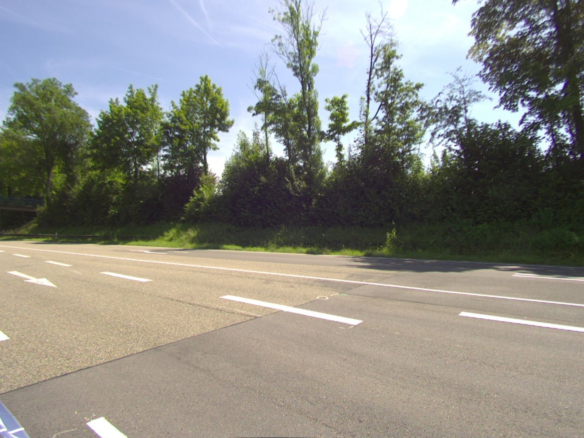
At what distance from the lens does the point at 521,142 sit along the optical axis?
657 inches

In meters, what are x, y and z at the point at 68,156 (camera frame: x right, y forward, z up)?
(-30.56, 48.47, 8.26)

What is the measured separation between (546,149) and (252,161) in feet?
59.6

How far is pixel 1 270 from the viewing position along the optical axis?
12346mm

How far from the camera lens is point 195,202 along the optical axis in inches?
1331

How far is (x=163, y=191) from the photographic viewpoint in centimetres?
3388

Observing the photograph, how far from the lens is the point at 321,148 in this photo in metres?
24.8

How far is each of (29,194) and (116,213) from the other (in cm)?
2417

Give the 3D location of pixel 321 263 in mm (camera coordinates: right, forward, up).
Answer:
(1037, 12902, -1531)

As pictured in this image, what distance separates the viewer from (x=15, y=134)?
42724mm

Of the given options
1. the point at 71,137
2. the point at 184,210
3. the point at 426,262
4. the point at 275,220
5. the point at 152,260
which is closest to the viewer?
the point at 426,262

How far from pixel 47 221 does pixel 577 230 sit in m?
57.8

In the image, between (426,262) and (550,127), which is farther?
(550,127)

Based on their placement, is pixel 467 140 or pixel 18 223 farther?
pixel 18 223

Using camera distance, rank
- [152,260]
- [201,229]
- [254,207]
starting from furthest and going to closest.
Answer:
1. [201,229]
2. [254,207]
3. [152,260]

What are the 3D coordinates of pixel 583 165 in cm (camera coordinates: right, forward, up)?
(1249, 1624, 225)

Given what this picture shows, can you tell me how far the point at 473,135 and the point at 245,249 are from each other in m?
13.7

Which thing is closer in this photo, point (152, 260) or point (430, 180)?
point (152, 260)

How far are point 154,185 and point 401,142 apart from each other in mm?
24990

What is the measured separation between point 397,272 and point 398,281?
5.25 feet

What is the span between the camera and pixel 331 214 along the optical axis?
22404 millimetres

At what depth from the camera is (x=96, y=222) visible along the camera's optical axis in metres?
42.4

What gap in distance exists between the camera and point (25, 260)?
1599 centimetres
